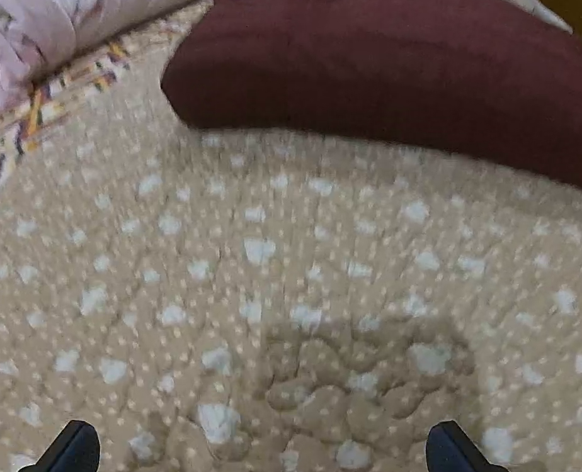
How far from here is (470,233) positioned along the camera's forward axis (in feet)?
0.69

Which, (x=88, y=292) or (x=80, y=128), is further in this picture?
(x=80, y=128)

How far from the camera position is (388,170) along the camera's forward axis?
0.25 m

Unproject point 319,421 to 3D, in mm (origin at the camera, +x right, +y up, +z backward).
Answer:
(12, -70, -135)

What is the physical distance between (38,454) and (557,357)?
24.2 centimetres

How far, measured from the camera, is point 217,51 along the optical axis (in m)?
0.25

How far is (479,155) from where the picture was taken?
260 millimetres

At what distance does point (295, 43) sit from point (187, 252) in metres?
0.16

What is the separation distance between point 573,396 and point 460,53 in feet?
0.72

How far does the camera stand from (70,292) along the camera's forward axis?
0.607 feet

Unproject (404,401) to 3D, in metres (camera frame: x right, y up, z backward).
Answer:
(0.047, -0.064, -0.140)

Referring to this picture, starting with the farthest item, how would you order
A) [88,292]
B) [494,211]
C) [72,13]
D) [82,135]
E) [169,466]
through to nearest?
[72,13], [82,135], [494,211], [88,292], [169,466]

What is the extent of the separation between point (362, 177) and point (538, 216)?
122mm

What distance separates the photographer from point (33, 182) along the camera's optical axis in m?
0.27

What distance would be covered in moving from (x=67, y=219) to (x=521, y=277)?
0.28m

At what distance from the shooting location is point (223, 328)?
0.554ft

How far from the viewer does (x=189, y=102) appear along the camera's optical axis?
0.883ft

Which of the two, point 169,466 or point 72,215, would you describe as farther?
point 72,215

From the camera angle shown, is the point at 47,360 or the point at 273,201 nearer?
the point at 47,360

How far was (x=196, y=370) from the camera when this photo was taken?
152 mm

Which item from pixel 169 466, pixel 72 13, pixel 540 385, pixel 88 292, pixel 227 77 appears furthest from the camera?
pixel 72 13

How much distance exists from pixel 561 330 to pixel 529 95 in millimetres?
157

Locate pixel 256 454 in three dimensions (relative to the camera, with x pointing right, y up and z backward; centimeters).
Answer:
(-1.2, -7.9, -12.4)
